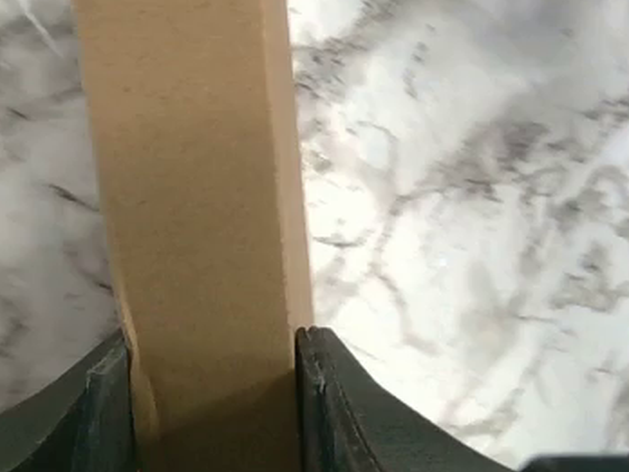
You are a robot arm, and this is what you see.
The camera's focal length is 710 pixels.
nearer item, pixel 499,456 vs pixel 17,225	Pixel 17,225
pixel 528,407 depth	38.5 cm
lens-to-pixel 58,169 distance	23.5 cm
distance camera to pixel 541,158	40.9 cm
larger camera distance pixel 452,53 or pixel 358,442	Pixel 452,53
